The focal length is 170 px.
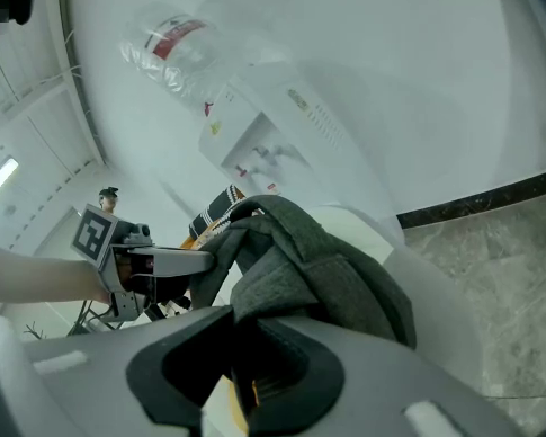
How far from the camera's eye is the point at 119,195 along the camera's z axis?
7.593 ft

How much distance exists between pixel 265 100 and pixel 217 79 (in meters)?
0.195

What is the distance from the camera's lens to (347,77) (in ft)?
1.415

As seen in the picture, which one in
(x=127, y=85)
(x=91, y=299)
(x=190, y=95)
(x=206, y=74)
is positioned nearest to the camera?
(x=91, y=299)

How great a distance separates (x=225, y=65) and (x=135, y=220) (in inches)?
121.74

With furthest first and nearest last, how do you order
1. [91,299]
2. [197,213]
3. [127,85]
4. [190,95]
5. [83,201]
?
1. [83,201]
2. [197,213]
3. [127,85]
4. [190,95]
5. [91,299]

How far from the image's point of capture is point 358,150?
1.856ft

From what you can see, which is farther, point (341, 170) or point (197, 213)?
point (197, 213)

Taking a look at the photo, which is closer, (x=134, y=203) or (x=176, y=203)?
(x=176, y=203)

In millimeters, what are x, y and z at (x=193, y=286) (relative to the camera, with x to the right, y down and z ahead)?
(-102, 90, 196)

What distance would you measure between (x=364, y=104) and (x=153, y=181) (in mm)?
2123

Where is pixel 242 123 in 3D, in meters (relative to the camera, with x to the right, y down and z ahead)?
(-0.064, -0.222, 0.364)

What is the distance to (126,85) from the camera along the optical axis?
2.541ft

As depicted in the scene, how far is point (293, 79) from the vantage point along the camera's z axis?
1.350ft

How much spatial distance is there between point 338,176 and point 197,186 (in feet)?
3.872

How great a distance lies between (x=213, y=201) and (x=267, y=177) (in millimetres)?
982

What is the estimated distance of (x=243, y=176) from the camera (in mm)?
482

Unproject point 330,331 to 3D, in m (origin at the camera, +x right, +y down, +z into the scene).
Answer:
(0.028, 0.051, 0.070)

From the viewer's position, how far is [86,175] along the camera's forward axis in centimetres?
198.6

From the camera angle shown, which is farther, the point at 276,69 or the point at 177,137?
the point at 177,137

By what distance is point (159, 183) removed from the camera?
1651 mm

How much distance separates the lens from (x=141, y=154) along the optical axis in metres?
1.414

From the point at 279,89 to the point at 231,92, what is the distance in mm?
117
